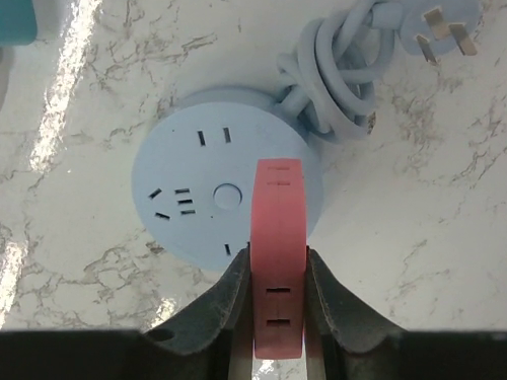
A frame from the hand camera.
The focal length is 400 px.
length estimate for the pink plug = 2.8 in
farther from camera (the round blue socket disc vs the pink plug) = The round blue socket disc
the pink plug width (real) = 0.7 in
